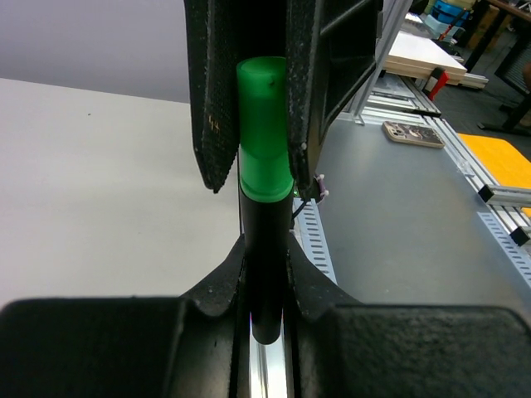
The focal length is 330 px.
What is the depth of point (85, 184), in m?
0.479
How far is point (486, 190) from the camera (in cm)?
66.8
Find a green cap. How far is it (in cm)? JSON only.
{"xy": [266, 180], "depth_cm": 8.7}
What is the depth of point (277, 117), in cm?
7.7
